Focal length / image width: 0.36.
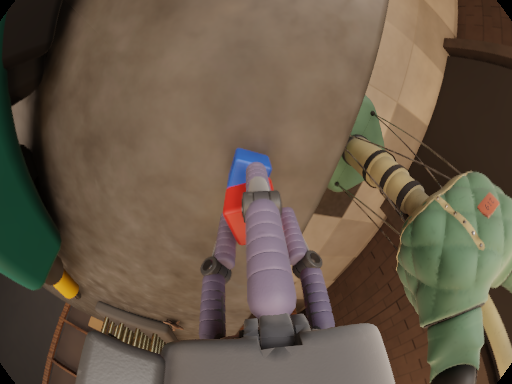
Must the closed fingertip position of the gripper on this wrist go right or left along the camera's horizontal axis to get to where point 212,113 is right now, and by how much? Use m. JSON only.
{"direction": "left", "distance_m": 0.040}

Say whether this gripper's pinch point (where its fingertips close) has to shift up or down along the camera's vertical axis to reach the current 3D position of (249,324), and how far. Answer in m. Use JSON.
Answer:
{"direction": "down", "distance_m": 0.019}

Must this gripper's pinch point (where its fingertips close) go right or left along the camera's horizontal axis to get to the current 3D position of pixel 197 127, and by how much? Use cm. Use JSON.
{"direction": "left", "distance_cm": 5.6}

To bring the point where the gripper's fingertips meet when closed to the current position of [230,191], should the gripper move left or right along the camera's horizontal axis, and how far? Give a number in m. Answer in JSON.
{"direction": "left", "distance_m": 0.019}

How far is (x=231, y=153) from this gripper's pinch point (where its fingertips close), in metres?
0.07

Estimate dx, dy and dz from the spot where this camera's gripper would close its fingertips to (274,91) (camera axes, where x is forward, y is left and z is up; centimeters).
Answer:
(1.5, -1.5, 10.1)

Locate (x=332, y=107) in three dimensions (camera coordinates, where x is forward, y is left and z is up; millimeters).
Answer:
(153, -73, 80)

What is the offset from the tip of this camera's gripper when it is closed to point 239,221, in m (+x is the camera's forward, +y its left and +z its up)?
(-0.019, 0.011, -0.004)

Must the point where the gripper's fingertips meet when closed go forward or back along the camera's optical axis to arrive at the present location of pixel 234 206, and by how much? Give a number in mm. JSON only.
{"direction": "back", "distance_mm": 21}

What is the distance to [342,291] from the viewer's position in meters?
1.82

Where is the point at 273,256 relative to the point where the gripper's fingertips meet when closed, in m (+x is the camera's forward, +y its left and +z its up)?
(-0.080, -0.004, -0.005)

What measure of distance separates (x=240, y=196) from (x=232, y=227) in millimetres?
20

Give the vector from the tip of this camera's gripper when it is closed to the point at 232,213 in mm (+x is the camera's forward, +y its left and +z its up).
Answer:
(-22, 15, 1)

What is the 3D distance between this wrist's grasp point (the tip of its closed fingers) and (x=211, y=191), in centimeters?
8.5

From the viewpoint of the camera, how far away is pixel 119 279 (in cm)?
31.6

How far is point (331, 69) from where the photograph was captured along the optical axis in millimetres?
133

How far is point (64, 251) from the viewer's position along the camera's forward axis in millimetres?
270

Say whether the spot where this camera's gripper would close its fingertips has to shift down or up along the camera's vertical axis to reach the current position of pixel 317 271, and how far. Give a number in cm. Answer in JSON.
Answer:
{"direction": "down", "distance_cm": 3.3}
